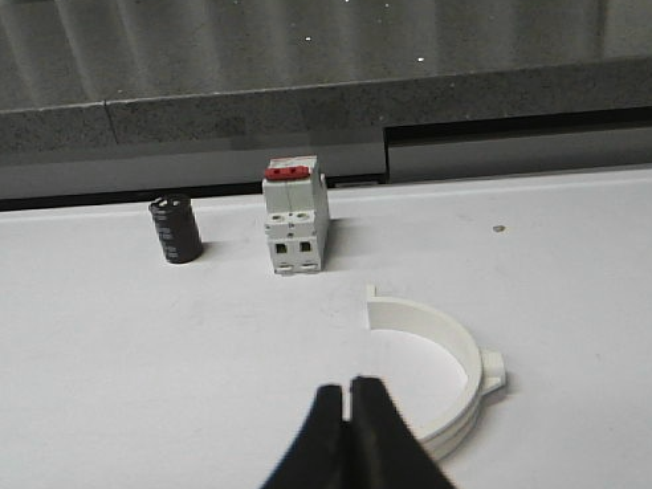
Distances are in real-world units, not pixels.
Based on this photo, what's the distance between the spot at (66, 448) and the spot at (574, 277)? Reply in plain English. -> Around 32.2 centimetres, point to point.
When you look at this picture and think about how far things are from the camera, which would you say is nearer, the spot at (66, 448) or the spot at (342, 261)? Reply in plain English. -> The closer one is the spot at (66, 448).
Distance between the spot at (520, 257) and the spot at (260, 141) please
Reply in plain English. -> roughly 24.2 centimetres
